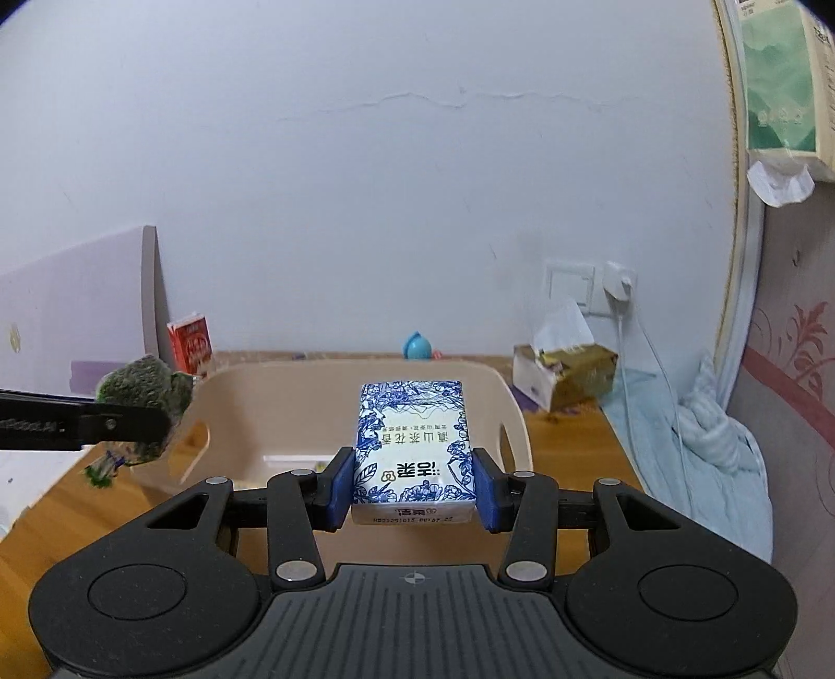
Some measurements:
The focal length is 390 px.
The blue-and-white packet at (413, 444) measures 4.1 centimetres across.
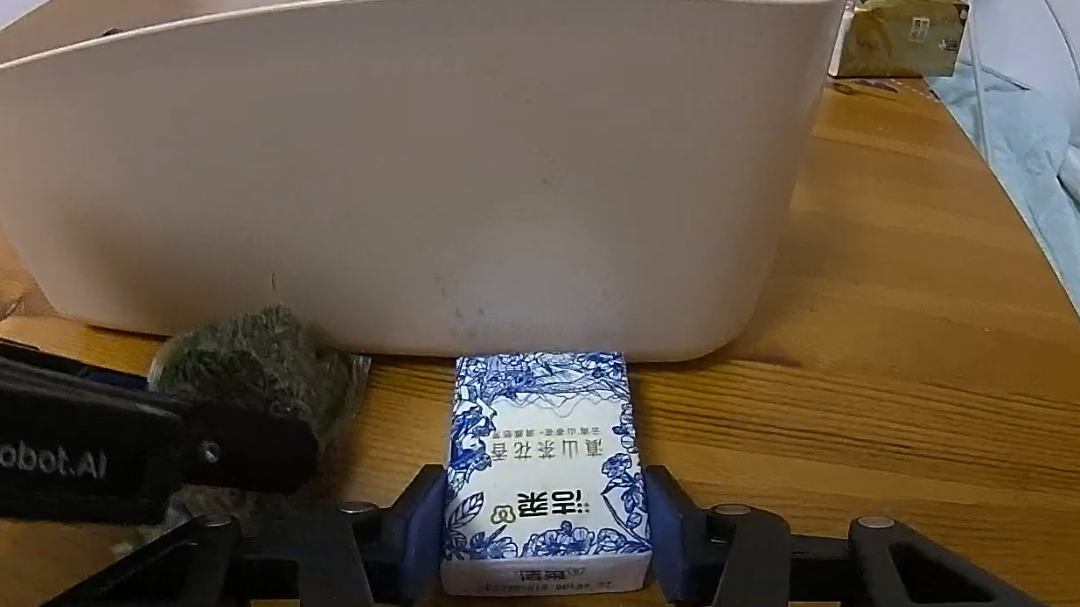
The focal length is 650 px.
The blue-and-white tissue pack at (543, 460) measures 4.1 centimetres across.
